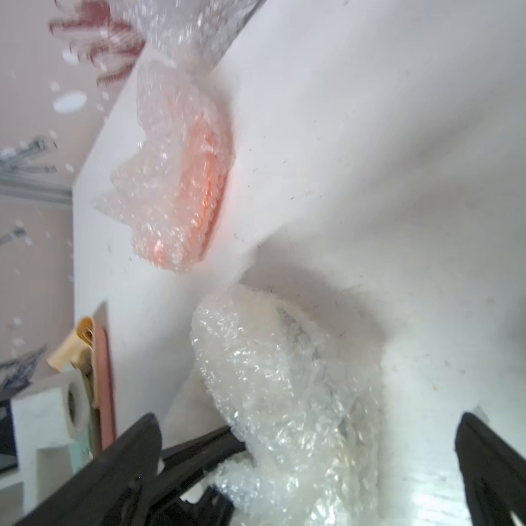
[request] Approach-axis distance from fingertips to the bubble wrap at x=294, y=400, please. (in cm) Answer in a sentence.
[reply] The gripper's remaining advance to be level with the bubble wrap at x=294, y=400 is 3.4 centimeters.
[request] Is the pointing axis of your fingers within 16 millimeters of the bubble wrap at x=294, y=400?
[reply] Nope.
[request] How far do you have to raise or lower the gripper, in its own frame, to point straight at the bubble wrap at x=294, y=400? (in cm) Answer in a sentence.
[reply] The TCP, moving up or down in the end effector's frame to center on the bubble wrap at x=294, y=400, needs to go 2.9 centimeters down.
